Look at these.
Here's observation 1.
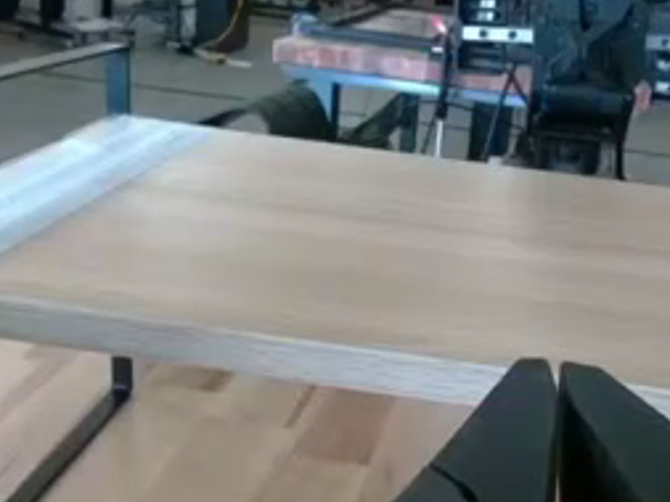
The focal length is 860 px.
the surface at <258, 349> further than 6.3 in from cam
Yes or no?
Yes
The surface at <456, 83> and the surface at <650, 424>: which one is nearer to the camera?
The surface at <650, 424>
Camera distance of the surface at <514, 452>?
2.9 in
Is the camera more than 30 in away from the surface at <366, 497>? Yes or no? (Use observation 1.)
No
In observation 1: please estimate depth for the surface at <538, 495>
2.6 in
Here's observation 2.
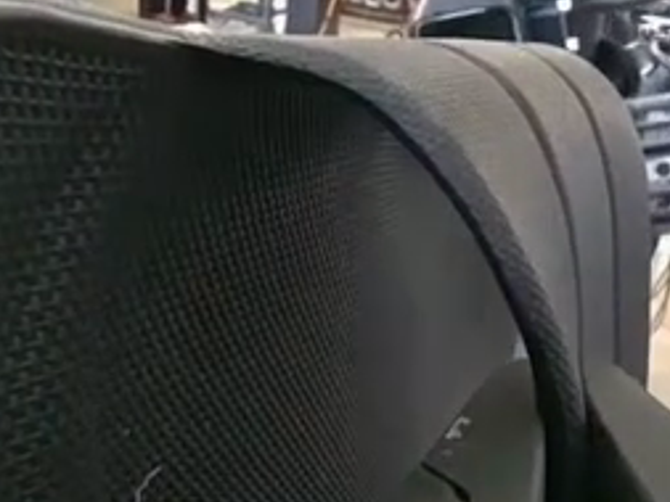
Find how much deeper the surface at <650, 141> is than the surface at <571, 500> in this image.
11.8 in
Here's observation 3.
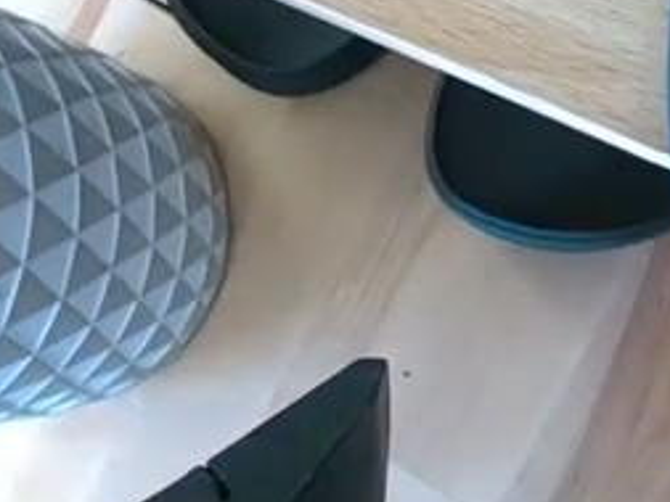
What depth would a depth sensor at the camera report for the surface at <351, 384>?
3.7 in
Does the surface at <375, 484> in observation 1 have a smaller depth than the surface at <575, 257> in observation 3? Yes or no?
No
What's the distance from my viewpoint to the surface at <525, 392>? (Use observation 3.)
11.6 in
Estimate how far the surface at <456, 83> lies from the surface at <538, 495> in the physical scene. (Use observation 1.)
76.9 in
